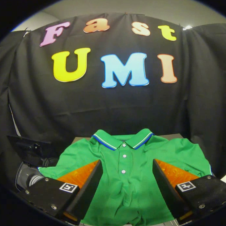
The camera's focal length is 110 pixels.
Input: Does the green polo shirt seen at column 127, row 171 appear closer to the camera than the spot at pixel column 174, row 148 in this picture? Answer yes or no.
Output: yes
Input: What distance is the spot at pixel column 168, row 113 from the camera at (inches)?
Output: 32.4
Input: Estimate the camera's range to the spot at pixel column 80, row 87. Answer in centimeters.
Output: 77.0
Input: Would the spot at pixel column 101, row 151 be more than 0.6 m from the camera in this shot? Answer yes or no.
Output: no
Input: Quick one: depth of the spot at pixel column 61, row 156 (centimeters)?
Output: 23.4
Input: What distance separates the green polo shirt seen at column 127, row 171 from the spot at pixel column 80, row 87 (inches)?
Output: 29.0
